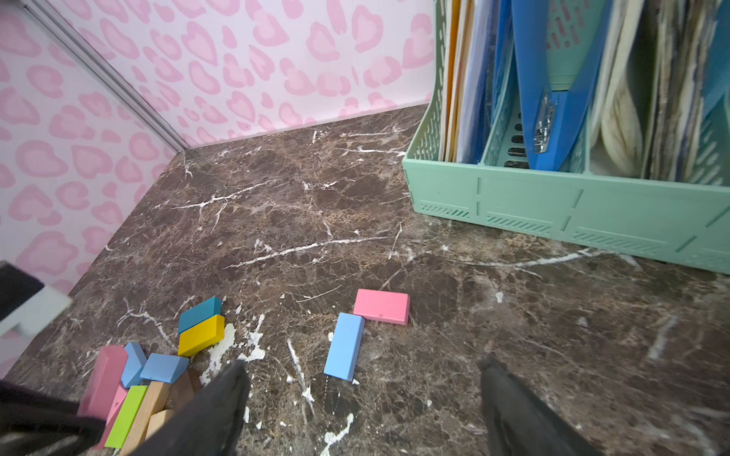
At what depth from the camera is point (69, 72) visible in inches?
22.47

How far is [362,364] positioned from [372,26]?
48.8cm

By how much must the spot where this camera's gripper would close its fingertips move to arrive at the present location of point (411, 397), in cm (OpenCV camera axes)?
(4.7, 9.9, 14.9)

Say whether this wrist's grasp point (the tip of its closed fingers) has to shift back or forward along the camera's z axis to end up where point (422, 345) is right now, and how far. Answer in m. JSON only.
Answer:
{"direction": "forward", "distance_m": 0.169}

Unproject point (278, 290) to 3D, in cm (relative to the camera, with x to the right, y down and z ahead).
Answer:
(-11.8, 8.2, 36.4)

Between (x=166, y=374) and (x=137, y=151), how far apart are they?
0.63 m

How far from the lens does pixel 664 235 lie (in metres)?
0.21

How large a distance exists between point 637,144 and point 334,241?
336 millimetres

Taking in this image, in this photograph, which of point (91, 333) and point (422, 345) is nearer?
point (422, 345)

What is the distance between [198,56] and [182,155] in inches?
11.16

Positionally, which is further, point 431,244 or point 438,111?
point 438,111

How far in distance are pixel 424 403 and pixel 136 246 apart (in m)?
0.64

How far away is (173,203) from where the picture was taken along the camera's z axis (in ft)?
1.95

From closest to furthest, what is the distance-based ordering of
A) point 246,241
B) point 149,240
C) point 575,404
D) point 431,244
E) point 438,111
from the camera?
point 575,404 < point 431,244 < point 438,111 < point 246,241 < point 149,240

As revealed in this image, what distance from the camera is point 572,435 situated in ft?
0.20

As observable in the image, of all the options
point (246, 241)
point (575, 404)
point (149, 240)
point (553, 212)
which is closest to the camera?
point (575, 404)

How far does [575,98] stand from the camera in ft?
1.08

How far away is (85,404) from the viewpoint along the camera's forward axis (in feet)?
0.71

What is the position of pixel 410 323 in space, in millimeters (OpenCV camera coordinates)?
(53, 97, 280)

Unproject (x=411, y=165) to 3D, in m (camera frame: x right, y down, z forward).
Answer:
(0.055, -0.065, 0.284)

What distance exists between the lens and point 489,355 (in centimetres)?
24.1

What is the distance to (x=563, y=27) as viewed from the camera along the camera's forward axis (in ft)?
1.09

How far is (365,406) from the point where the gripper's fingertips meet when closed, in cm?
19.4

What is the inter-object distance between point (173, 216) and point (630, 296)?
74.3 cm

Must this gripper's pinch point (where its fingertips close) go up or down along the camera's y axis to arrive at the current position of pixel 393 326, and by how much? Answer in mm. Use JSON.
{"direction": "down", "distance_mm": 51}

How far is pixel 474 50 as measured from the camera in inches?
6.99

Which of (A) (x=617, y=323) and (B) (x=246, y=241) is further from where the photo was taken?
(B) (x=246, y=241)
